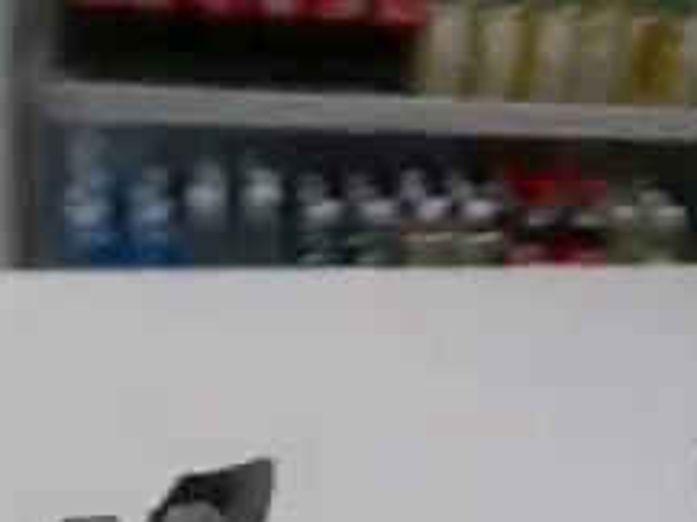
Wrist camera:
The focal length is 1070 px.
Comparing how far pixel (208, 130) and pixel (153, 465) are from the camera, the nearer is pixel (153, 465).
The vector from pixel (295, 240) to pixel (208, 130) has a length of 0.8 feet.
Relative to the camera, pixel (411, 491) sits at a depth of 1.4 feet.
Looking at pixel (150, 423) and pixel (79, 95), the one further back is pixel (79, 95).
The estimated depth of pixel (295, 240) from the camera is 4.7 feet.
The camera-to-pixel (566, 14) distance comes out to 4.5 feet.
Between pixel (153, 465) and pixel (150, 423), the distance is 0.1 feet.
